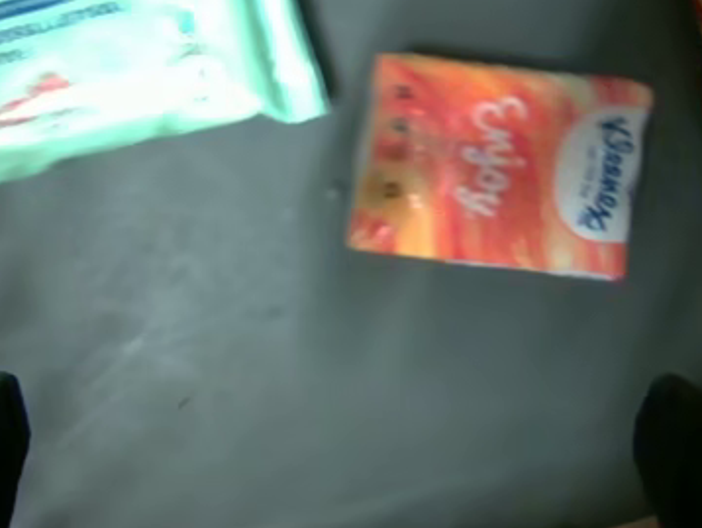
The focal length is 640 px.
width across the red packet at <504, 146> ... 70mm
